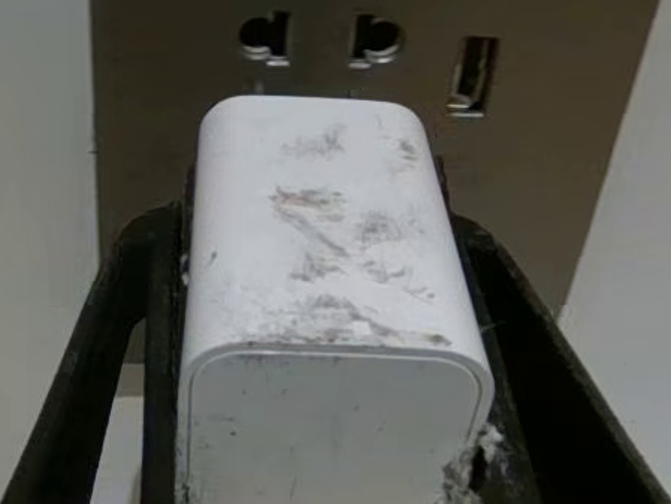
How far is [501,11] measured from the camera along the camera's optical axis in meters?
0.150

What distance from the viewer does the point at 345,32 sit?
0.484 ft

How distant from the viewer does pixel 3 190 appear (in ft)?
0.535

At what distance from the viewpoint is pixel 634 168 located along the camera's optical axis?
0.177 metres

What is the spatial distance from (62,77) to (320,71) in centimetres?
4.2

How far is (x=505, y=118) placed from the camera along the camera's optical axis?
0.523 feet

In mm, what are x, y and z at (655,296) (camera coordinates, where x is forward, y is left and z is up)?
(193, -60, -9)

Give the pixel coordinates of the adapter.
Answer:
(328, 328)

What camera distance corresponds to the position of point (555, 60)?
155 mm

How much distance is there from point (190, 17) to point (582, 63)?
6.1 centimetres

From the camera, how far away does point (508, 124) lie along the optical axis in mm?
160

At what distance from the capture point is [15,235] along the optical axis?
16.8cm

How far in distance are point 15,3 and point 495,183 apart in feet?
0.272

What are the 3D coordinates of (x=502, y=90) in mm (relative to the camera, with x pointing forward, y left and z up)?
(157, -25, 25)

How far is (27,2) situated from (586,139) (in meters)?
0.092
